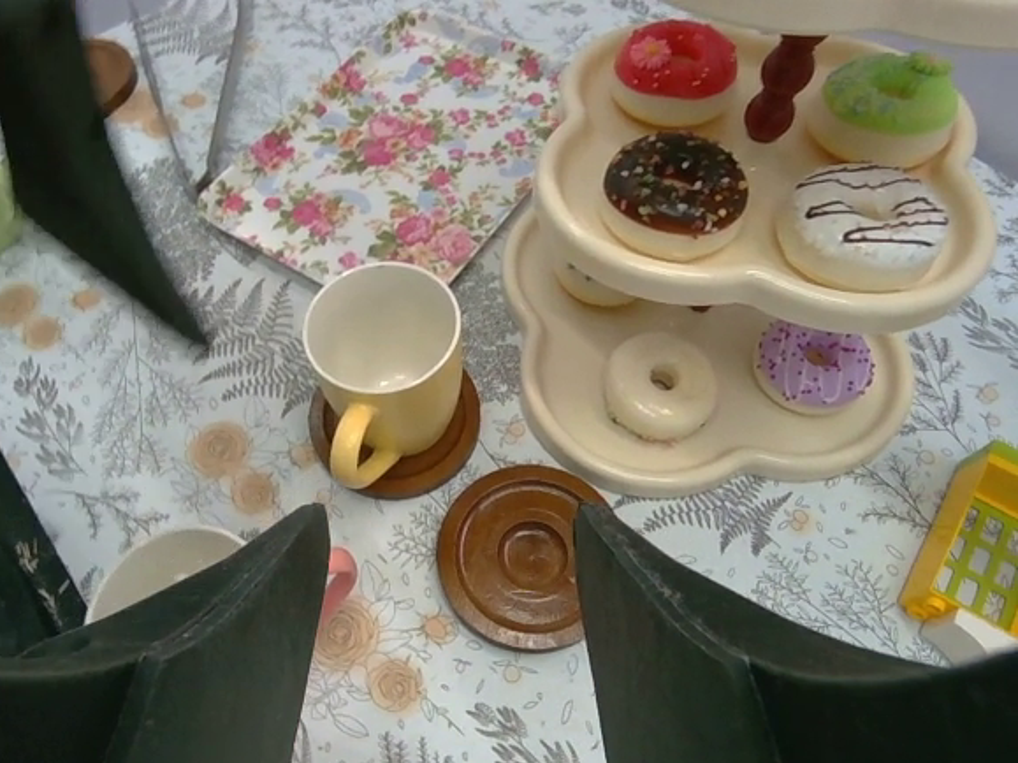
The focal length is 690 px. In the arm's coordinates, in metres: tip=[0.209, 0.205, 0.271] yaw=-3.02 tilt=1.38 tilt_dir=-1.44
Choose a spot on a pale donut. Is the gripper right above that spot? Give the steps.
Pale donut: pixel (660, 382)
Where the gripper would land: (478, 693)
Error right in the picture ≈ 0.118 m
Error up in the picture ≈ 0.186 m
Picture right, in the arm's axes = (cos(yaw), sin(yaw)) = (cos(-3.02), sin(-3.02)) = (-0.993, -0.121)
Picture up, in the arm's axes = (-sin(yaw), cos(yaw)) = (0.121, -0.993)
Move = error right * picture right + error up * picture up = 0.118 * (-0.993, -0.121) + 0.186 * (0.121, -0.993) = (-0.095, -0.199) m
Target = tip + move = (0.209, 0.205) + (-0.095, -0.199) = (0.114, 0.006) m
Length of the move = sqrt((-0.095)^2 + (-0.199)^2) = 0.221 m
Lined up (within 0.02 m)? 0.221 >= 0.02, so no
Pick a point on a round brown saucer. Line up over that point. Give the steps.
Round brown saucer: pixel (503, 549)
Where the gripper would land: (478, 693)
Error right in the picture ≈ 0.016 m
Error up in the picture ≈ 0.078 m
Picture right, in the arm's axes = (cos(yaw), sin(yaw)) = (cos(-3.02), sin(-3.02)) = (-0.993, -0.121)
Picture up, in the arm's axes = (-sin(yaw), cos(yaw)) = (0.121, -0.993)
Move = error right * picture right + error up * picture up = 0.016 * (-0.993, -0.121) + 0.078 * (0.121, -0.993) = (-0.006, -0.079) m
Target = tip + move = (0.209, 0.205) + (-0.006, -0.079) = (0.203, 0.126) m
Length of the move = sqrt((-0.006)^2 + (-0.079)^2) = 0.079 m
Lined up already (within 0.02 m)? 0.079 >= 0.02, so no
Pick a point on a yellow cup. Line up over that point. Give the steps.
Yellow cup: pixel (382, 326)
Where the gripper would land: (478, 693)
Error right in the picture ≈ -0.052 m
Error up in the picture ≈ 0.187 m
Picture right, in the arm's axes = (cos(yaw), sin(yaw)) = (cos(-3.02), sin(-3.02)) = (-0.993, -0.121)
Picture up, in the arm's axes = (-sin(yaw), cos(yaw)) = (0.121, -0.993)
Move = error right * picture right + error up * picture up = -0.052 * (-0.993, -0.121) + 0.187 * (0.121, -0.993) = (0.074, -0.179) m
Target = tip + move = (0.209, 0.205) + (0.074, -0.179) = (0.283, 0.026) m
Length of the move = sqrt(0.074^2 + (-0.179)^2) = 0.194 m
Lined up already (within 0.02 m)? 0.194 >= 0.02, so no
